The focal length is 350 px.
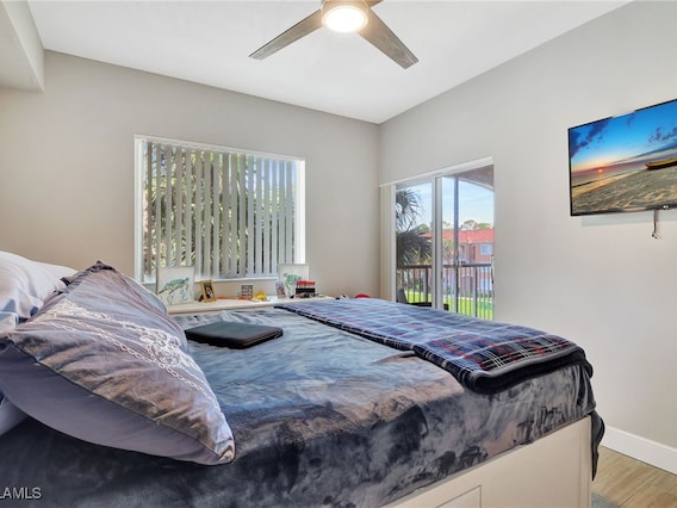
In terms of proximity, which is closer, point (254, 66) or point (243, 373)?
point (243, 373)

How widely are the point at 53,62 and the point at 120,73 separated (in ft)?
1.49

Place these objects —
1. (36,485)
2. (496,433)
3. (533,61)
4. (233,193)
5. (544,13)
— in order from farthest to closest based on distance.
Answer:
(233,193), (533,61), (544,13), (496,433), (36,485)

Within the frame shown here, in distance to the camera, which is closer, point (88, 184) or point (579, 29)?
point (579, 29)

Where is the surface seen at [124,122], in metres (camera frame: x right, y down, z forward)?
(-1.83, -1.13, 3.04)

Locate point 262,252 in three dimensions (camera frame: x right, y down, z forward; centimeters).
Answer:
(-80, -2, 374)

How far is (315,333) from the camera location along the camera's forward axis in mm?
1709

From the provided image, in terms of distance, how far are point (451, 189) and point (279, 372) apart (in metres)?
3.03

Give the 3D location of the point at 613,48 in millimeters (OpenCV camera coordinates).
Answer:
(1817, -1359, 2323)

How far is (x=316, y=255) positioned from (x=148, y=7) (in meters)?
2.55

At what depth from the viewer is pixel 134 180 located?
3.09 meters

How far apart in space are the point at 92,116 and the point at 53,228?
97cm

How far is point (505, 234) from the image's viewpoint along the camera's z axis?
298 cm

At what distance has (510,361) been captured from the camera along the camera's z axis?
1.25 metres

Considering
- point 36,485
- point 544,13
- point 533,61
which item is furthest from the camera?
point 533,61

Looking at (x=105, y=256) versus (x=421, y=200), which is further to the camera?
(x=421, y=200)

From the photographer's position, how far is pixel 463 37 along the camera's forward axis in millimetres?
2617

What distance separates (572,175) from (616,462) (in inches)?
72.6

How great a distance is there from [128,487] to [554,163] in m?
3.03

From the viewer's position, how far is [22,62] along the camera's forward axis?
2313 millimetres

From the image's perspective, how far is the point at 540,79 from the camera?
273 centimetres

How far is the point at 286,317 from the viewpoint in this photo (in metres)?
2.13

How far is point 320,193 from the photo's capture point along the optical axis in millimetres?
4041
